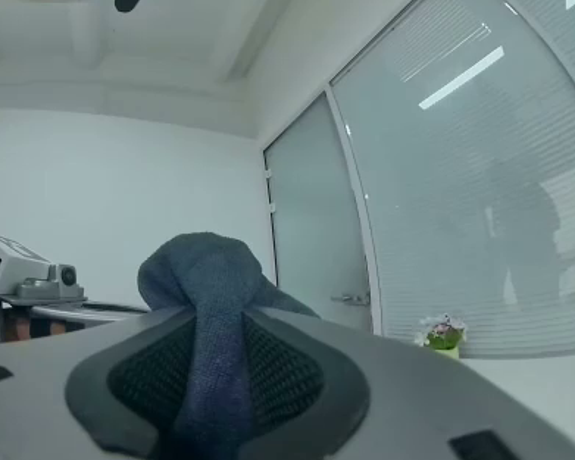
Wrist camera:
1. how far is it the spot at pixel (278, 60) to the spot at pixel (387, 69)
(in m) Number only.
1.17
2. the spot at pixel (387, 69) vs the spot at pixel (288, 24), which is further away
spot at pixel (288, 24)
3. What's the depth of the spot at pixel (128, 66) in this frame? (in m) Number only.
1.45
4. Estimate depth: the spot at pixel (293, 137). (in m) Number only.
1.67
